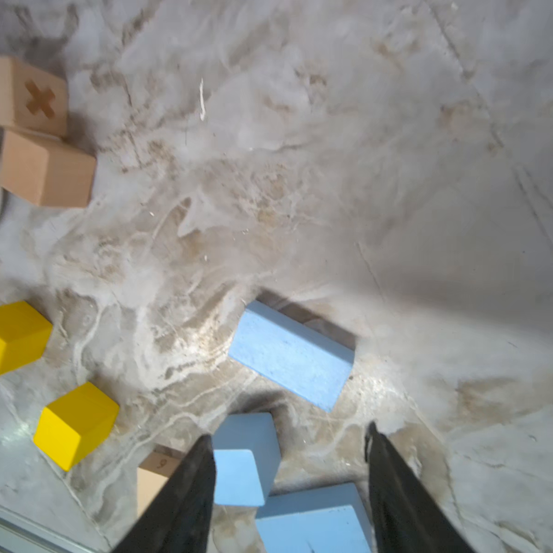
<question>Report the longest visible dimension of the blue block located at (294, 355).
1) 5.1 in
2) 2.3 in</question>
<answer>2</answer>
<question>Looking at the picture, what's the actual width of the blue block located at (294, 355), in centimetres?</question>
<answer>3.1 cm.</answer>
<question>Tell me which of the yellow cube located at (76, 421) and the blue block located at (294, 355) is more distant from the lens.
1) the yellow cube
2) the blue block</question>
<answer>1</answer>
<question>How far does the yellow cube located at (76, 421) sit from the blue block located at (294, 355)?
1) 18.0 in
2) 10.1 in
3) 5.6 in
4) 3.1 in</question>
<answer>3</answer>
